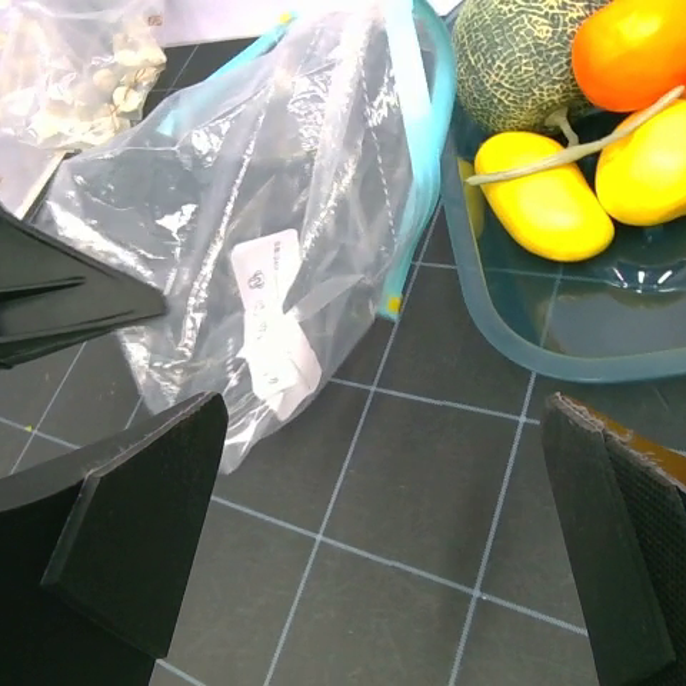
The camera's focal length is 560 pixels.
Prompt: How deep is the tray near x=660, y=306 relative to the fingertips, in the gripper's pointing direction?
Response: About 16.7 cm.

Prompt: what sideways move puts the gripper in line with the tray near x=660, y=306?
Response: 17.6 cm to the right.

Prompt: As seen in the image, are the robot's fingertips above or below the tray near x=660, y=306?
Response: Below.

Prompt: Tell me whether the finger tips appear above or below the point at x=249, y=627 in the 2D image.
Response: Above.

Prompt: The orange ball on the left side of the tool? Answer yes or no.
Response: No.

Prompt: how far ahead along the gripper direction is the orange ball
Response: About 23.9 cm.

